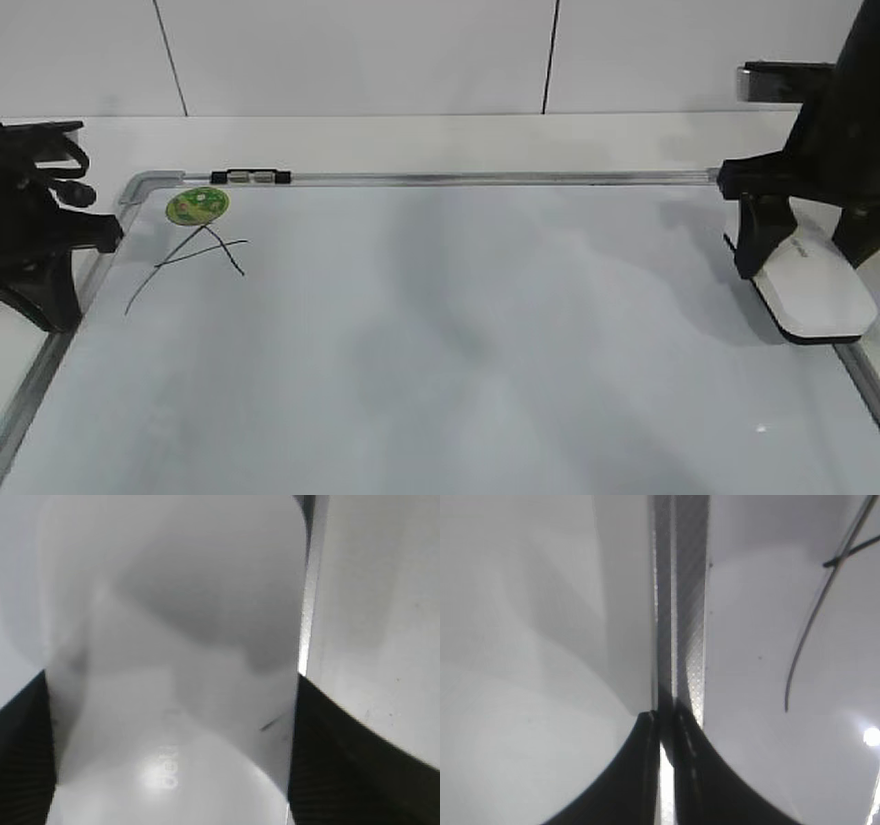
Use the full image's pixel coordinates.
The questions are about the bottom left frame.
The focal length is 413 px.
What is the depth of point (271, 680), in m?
0.099
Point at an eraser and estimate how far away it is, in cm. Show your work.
Pixel: (171, 632)
Opposite edges: (47, 647), (297, 647)
Size in pixels = 297 - 47 = 250 px
Physical size ≈ 5.9 cm
Distance from the camera = focal length · physical size / size in pixels = 413 · 5.9 / 250 = 9.7 cm
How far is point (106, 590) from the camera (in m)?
0.095
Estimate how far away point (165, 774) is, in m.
0.104
